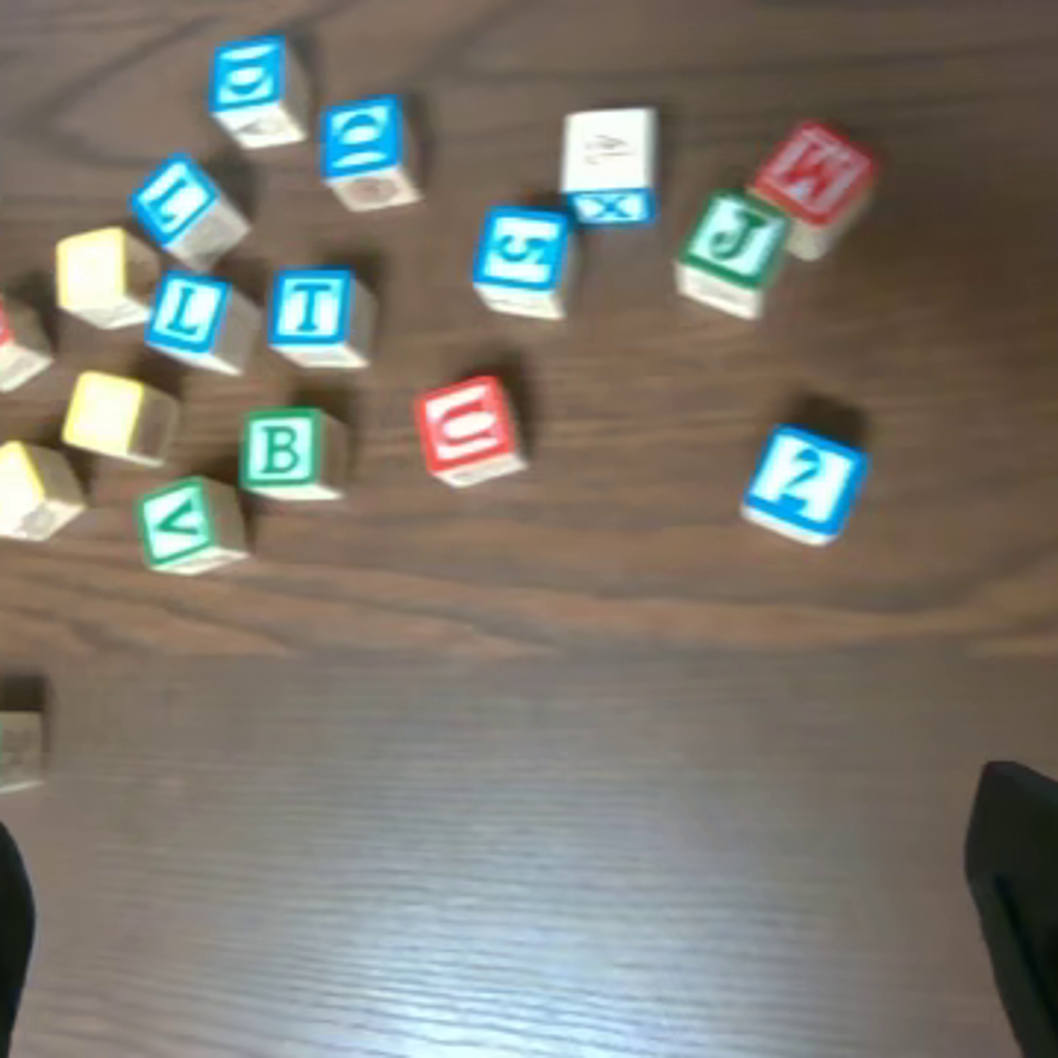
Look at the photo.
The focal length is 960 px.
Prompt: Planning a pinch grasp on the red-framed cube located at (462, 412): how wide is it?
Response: About 0.035 metres.

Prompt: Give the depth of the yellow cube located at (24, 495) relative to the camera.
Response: Close to 0.387 metres.

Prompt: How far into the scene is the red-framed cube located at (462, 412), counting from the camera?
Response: Its depth is about 0.343 metres.

